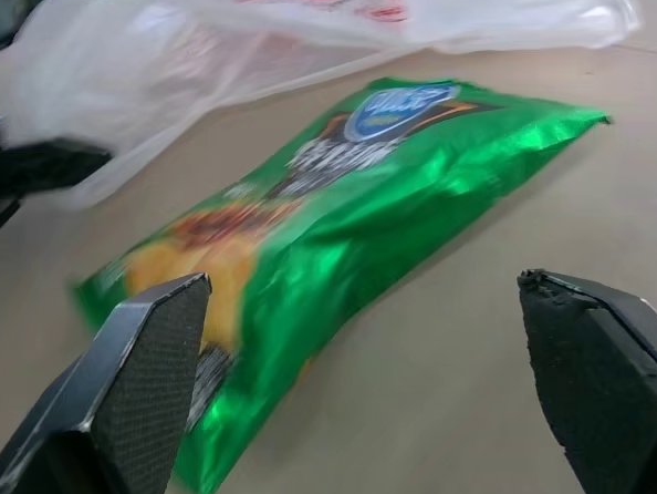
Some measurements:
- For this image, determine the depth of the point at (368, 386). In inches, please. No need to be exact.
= 6
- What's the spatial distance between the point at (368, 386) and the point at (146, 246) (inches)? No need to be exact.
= 4
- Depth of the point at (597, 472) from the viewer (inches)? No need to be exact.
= 3
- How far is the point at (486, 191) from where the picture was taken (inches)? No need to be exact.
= 6
